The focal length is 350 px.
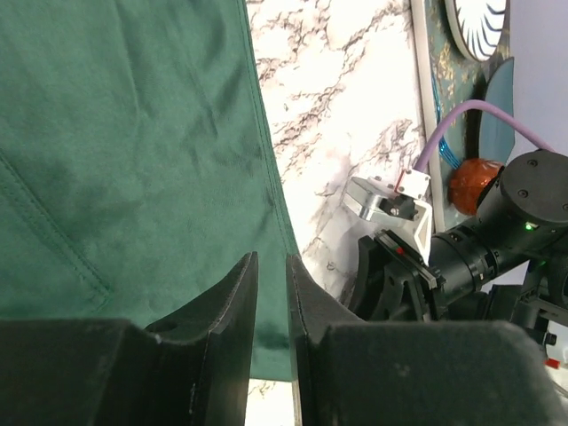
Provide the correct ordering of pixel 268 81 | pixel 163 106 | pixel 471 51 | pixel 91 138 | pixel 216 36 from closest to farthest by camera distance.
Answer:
1. pixel 91 138
2. pixel 163 106
3. pixel 216 36
4. pixel 268 81
5. pixel 471 51

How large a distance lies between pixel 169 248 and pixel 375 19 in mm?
282

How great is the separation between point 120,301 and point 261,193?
0.379 ft

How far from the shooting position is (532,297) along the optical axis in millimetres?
281

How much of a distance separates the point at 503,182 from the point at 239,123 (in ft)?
0.618

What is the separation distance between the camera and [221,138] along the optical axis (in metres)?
0.222

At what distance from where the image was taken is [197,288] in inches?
8.85

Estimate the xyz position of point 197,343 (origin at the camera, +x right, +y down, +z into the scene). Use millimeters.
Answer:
(-14, 20, 53)

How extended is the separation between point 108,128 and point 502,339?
185 millimetres

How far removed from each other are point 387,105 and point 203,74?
22.0cm

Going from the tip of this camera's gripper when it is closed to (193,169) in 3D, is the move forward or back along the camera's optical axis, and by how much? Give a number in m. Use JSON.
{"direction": "forward", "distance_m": 0.061}

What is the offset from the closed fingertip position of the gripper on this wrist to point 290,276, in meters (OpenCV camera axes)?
(0.008, 0.001, -0.034)

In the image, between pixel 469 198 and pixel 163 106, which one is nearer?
pixel 163 106

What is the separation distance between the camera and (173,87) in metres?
0.192

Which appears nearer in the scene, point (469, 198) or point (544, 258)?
point (544, 258)

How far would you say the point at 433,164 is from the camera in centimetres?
43.9

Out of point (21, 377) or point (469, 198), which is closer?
point (21, 377)

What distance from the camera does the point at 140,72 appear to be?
179 mm

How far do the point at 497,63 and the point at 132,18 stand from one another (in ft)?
1.887

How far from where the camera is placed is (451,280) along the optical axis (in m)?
0.282

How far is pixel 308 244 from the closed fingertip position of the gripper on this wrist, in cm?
15.3

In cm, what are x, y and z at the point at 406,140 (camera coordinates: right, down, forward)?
(13.7, -8.8, 39.8)

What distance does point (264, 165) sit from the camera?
0.252 m

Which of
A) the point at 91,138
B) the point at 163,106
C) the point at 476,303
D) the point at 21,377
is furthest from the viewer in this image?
the point at 476,303

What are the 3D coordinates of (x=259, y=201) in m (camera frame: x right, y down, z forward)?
(-0.019, -0.011, 0.253)

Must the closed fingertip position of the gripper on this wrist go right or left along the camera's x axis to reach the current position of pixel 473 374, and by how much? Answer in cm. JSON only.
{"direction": "right", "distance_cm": 2.3}

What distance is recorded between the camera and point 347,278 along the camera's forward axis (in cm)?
35.1
